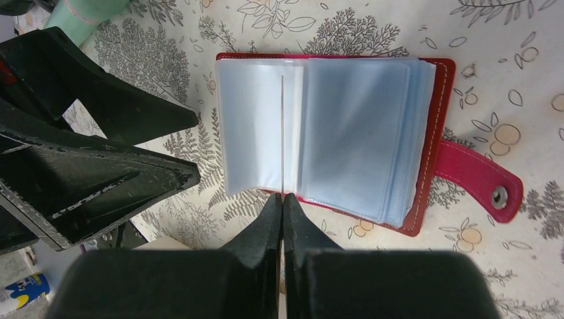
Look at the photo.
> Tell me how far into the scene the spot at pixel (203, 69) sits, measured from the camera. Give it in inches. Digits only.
9.4
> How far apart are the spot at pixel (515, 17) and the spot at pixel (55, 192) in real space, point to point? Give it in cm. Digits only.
25.0
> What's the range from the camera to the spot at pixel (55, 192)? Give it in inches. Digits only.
6.3
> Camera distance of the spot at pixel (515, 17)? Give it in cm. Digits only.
12.9
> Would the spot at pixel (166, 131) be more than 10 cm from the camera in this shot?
yep
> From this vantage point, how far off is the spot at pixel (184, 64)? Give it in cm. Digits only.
25.1
